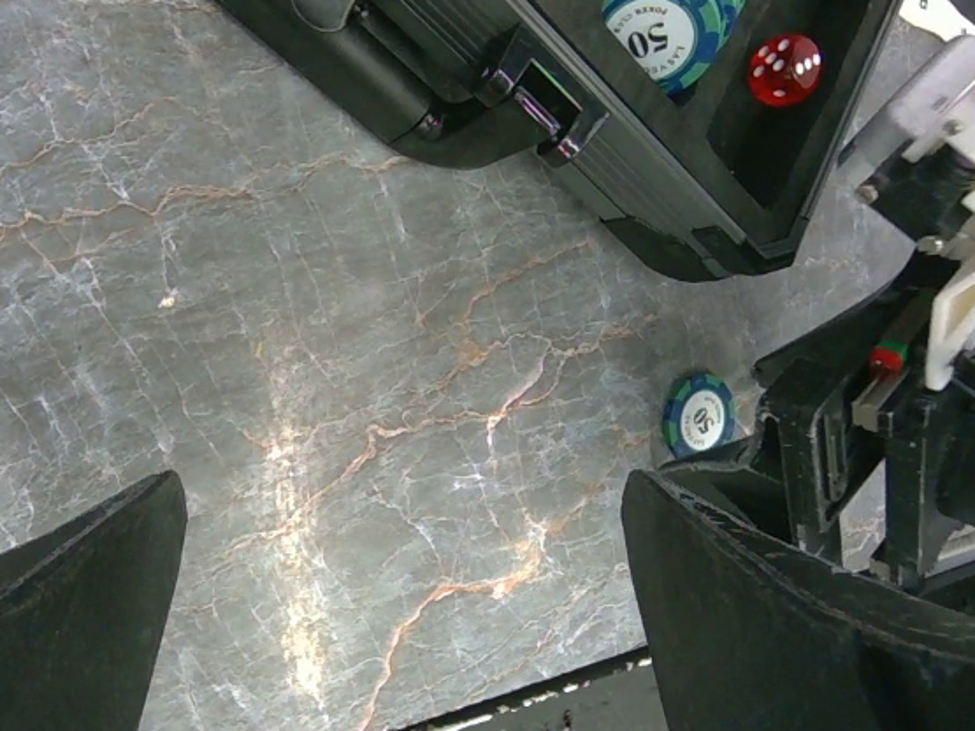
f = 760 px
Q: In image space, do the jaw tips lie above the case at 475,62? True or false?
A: False.
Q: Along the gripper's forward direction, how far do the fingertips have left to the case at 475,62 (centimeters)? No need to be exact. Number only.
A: 13
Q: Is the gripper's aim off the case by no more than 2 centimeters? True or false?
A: False.
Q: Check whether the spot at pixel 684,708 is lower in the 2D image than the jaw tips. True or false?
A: True.
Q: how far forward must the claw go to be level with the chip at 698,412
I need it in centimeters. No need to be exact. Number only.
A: 12
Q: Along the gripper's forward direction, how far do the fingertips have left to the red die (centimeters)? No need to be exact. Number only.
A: 17
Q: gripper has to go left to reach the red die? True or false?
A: False.
